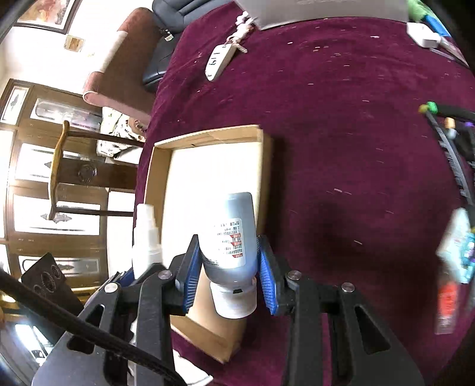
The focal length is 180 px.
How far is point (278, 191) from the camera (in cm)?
18.4
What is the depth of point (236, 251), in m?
0.091
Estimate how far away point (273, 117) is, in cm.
19.3
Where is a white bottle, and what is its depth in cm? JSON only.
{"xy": [228, 243], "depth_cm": 9.1}
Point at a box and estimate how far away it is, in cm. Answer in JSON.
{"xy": [230, 160], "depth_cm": 22.0}
